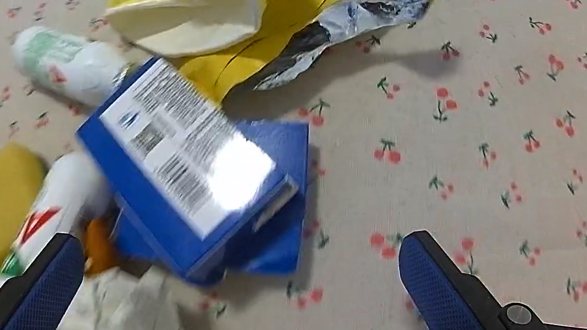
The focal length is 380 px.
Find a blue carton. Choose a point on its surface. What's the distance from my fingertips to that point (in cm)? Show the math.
Where the fingertips would meet: at (247, 232), depth ≈ 12.9 cm
Blue carton: at (174, 160), depth ≈ 15.1 cm
Ahead = object depth − fingertip depth = 15.1 − 12.9 = 2.2 cm
Right of the fingertips ≈ -2.9 cm
Down from the fingertips ≈ -2.3 cm
Total distance = √(ahead² + right² + down²) = √(2.2² + (-2.9)² + (-2.3)²) = 4.3 cm
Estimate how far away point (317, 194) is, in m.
0.18
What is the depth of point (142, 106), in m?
0.17
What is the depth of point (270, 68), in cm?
18.2
